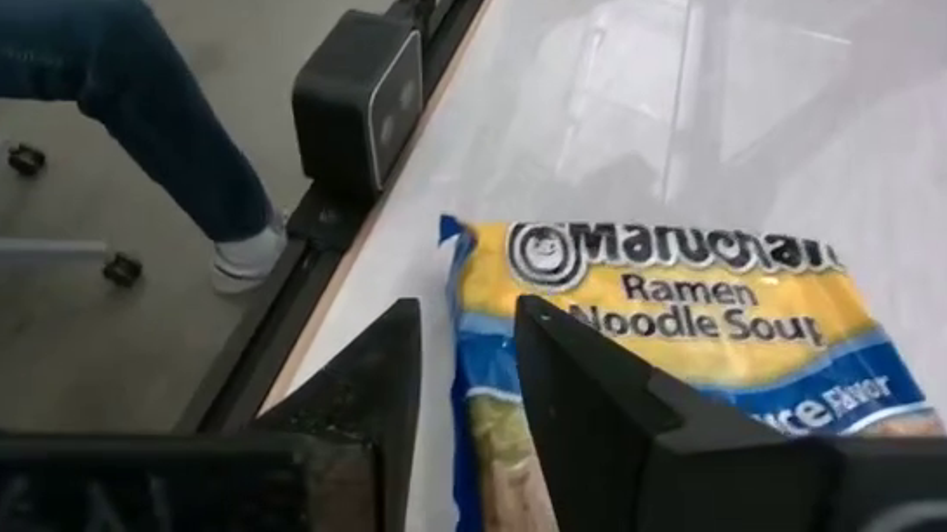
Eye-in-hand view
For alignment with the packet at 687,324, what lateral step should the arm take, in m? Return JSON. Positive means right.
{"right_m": 0.058}
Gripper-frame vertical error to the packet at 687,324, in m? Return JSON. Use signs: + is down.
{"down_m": 0.017}
